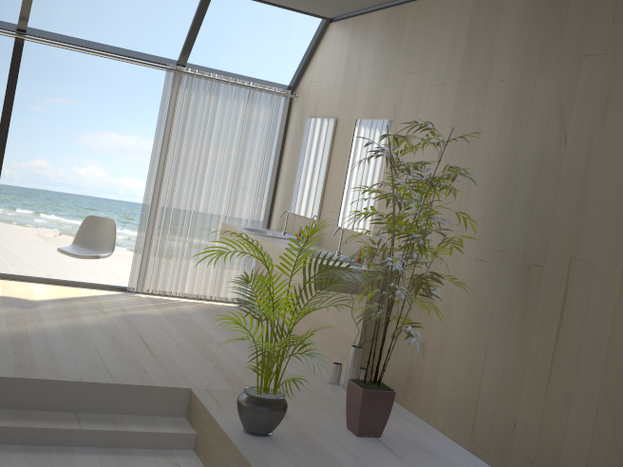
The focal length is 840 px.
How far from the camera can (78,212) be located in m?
17.5

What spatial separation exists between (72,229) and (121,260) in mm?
1167

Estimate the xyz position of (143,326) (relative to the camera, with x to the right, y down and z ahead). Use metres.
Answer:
(-1.26, 0.69, 6.45)

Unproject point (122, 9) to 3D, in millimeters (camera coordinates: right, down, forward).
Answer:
(-3859, -4605, 17216)

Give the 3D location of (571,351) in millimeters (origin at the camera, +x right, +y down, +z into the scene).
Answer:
(1238, 563, 3985)

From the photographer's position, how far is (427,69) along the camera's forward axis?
567cm

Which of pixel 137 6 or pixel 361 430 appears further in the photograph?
pixel 137 6

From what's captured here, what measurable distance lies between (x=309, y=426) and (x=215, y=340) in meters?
1.92

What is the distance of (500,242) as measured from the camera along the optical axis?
463 cm

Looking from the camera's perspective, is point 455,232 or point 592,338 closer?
point 592,338

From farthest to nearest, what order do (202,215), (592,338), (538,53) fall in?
(202,215) → (538,53) → (592,338)

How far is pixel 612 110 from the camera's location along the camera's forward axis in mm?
3928

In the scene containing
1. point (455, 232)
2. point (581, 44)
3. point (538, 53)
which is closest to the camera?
point (581, 44)

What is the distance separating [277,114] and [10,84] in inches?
92.4

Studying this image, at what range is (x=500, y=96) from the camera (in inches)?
189

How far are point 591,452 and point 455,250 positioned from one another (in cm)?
159

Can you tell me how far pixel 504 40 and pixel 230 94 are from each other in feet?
11.4

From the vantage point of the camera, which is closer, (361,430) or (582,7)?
(582,7)

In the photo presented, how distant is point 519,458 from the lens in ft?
13.9

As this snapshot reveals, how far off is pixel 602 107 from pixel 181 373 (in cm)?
294

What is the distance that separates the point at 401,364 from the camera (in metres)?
5.47

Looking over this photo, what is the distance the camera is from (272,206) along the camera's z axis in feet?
26.8

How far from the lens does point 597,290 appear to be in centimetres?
387
